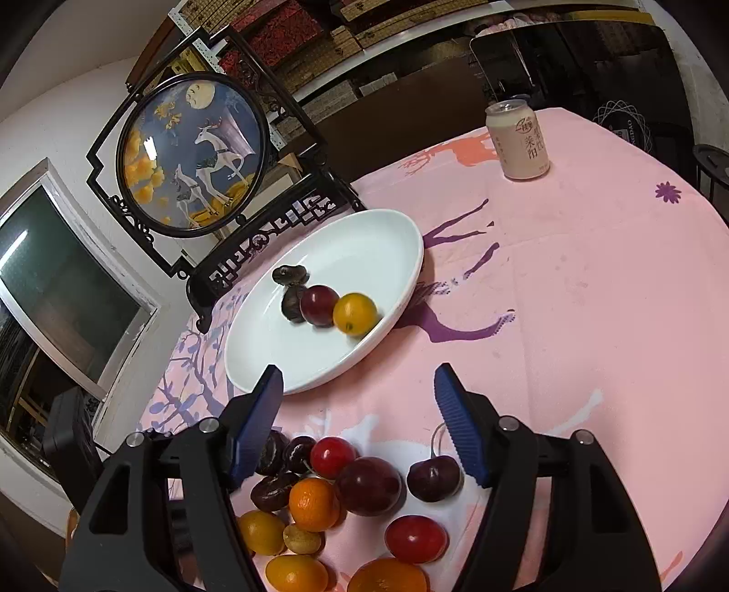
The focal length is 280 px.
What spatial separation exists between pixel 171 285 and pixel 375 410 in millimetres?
1432

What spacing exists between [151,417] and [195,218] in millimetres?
389

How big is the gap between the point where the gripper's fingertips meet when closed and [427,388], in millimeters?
75

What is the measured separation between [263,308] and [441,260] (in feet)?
0.800

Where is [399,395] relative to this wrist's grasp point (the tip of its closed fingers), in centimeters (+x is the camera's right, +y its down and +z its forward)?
(2.6, 3.4, 6.2)

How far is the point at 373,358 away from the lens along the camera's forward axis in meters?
0.228

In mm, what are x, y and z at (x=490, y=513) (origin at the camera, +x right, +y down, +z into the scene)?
(29, 49, 44)

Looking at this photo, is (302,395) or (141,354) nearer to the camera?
(302,395)

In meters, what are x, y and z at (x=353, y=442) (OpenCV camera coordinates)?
(-0.005, 0.104, 0.182)

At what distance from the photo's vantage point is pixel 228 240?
1.578 feet

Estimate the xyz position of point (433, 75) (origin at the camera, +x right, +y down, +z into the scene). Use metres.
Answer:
(0.261, -0.803, 0.754)

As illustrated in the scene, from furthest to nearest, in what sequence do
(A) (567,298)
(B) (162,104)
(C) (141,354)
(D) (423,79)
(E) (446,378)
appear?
(C) (141,354)
(D) (423,79)
(B) (162,104)
(A) (567,298)
(E) (446,378)

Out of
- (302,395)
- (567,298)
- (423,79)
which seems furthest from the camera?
(423,79)

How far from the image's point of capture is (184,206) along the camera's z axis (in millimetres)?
419

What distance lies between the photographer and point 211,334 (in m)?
0.462

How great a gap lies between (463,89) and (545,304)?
996 millimetres

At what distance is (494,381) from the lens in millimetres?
157

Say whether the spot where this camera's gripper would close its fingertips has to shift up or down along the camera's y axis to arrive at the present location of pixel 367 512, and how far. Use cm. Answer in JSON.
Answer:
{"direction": "down", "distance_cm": 8.3}

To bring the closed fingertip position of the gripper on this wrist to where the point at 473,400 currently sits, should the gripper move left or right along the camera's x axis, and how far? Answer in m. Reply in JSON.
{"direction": "right", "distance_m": 0.038}

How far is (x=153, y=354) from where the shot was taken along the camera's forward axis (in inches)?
42.56

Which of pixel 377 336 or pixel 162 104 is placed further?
pixel 162 104

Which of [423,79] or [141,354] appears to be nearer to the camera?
[423,79]

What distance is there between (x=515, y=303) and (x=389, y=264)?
0.141 meters

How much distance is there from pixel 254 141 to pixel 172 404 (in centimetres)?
47.0

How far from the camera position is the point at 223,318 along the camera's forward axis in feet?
1.544

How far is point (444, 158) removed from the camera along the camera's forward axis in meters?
0.425

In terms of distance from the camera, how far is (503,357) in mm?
164
